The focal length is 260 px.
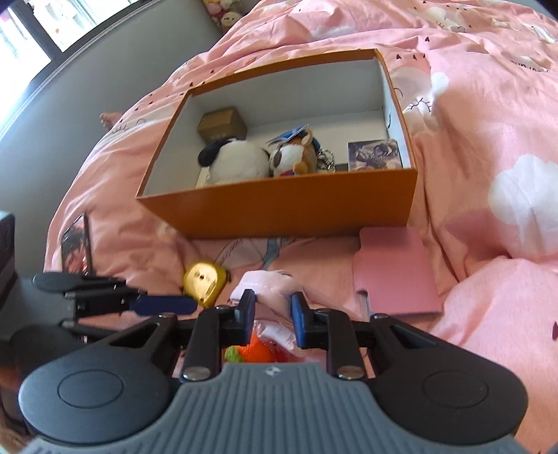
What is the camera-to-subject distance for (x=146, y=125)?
425 millimetres

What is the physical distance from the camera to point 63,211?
0.336 m

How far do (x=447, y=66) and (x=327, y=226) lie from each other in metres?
0.312

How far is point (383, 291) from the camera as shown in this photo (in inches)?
8.92

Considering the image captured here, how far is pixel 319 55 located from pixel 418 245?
0.268 meters

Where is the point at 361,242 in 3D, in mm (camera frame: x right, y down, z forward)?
(89, 8, 258)

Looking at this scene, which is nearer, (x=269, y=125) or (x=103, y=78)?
(x=269, y=125)

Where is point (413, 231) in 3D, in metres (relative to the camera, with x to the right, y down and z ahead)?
(0.148, -0.003, 0.251)

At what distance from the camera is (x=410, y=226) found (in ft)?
0.848

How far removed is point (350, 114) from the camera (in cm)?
36.7

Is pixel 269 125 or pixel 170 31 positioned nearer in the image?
pixel 269 125

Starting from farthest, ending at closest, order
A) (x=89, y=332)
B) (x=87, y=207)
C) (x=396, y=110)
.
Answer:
(x=87, y=207) > (x=396, y=110) > (x=89, y=332)

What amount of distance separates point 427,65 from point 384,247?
36.3cm

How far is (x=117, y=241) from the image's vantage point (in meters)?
0.303

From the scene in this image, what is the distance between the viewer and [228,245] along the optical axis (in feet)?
1.092

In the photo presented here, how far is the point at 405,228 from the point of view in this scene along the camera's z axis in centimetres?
25.4

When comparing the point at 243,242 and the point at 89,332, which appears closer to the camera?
the point at 89,332

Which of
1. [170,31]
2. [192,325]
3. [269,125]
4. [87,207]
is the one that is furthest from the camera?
[170,31]

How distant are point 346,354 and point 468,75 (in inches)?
15.13

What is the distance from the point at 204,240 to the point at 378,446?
1.125ft

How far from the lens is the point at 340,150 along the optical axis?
34.3cm

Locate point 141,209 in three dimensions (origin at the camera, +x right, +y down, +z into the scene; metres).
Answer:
(-0.190, -0.036, 0.340)

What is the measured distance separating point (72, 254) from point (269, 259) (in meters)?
0.289
